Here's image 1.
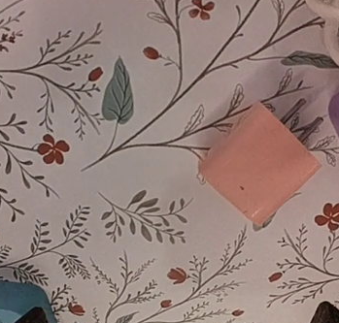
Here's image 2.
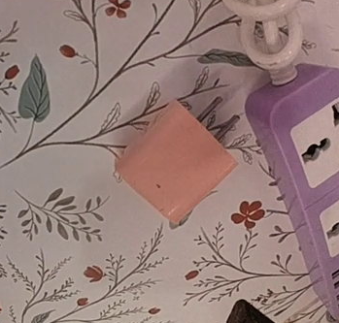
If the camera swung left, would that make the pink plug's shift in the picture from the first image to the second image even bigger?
No.
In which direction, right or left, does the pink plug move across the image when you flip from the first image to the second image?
Left.
